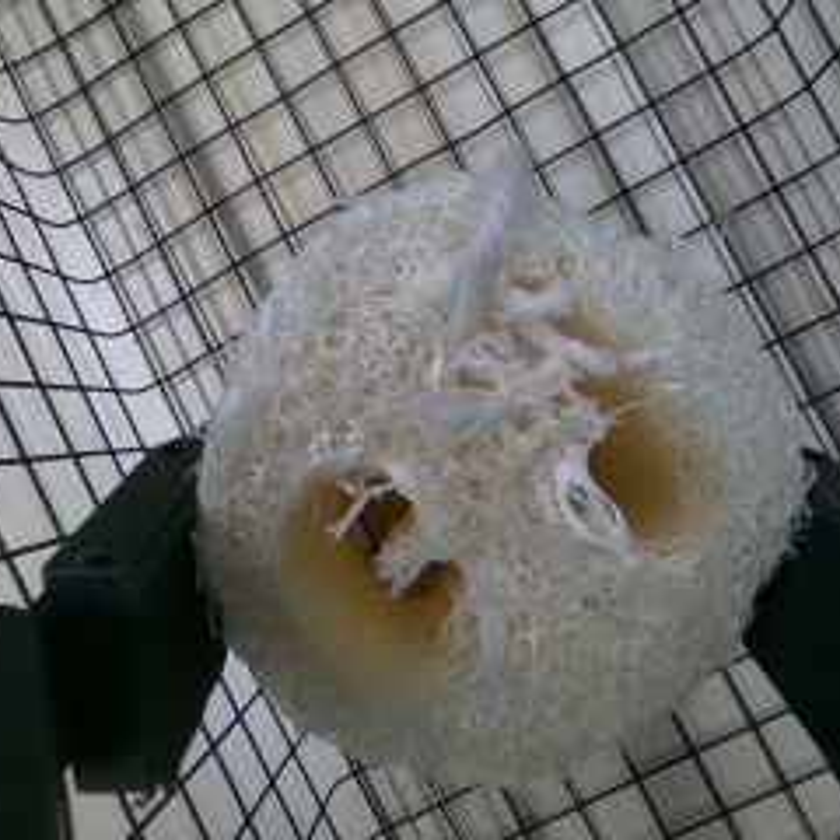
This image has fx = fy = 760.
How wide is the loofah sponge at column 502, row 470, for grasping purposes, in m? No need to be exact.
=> 0.05m
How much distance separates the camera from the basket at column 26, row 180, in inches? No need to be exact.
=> 7in
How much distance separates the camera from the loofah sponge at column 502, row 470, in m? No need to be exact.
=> 0.07m
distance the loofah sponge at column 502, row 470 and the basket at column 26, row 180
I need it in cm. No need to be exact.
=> 15cm
